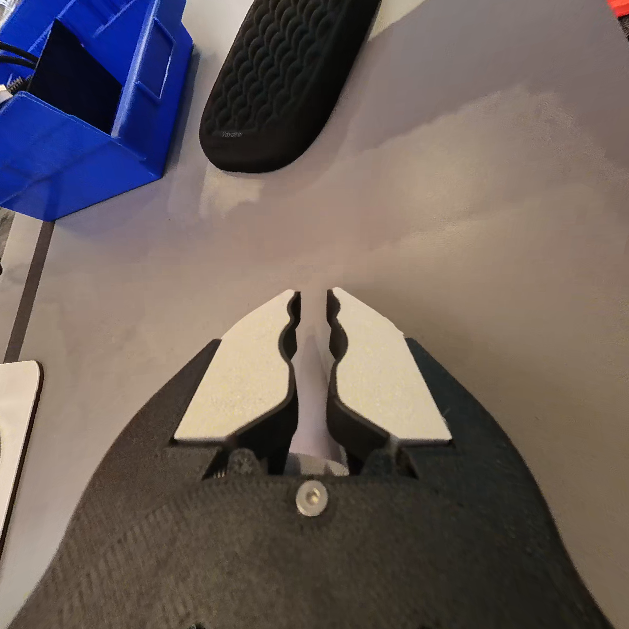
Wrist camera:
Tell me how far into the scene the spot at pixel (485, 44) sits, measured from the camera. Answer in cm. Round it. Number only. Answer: 15
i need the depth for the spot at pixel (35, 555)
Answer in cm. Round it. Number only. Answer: 22
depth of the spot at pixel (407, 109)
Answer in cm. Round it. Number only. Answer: 16
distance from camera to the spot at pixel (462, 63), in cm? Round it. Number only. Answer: 15
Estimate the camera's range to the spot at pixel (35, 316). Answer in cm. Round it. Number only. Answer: 34
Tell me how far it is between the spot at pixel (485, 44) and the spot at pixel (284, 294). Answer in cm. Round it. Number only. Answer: 18
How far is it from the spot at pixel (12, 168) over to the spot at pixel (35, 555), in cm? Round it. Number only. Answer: 36
